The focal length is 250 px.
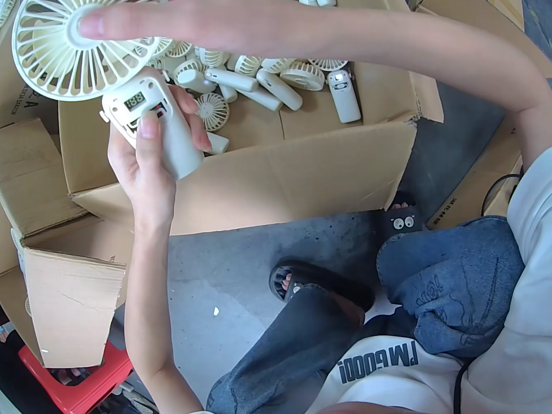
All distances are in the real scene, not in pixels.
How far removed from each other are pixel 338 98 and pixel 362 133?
274mm

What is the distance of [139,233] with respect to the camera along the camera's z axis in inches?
8.42

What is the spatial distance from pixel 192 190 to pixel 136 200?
0.422ft

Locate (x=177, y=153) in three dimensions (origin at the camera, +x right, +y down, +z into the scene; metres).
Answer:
(-0.078, -0.043, 0.188)

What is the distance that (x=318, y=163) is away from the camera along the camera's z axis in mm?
279

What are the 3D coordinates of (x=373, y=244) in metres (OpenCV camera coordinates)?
(0.231, 0.091, 0.569)

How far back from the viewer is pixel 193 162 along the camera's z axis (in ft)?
0.684

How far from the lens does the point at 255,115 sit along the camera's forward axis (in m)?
0.536

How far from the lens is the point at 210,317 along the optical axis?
0.701m

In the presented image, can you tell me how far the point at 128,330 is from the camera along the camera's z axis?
0.241m

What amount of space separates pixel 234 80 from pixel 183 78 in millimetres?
103

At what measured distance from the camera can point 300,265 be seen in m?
0.616

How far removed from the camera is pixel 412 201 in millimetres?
522

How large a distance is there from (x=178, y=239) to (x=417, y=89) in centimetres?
64.2

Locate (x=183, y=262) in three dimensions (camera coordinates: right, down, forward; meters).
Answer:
(-0.262, 0.159, 0.678)

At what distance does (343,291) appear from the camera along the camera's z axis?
0.597 meters

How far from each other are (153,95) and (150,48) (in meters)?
0.035

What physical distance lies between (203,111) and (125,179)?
39.4 cm
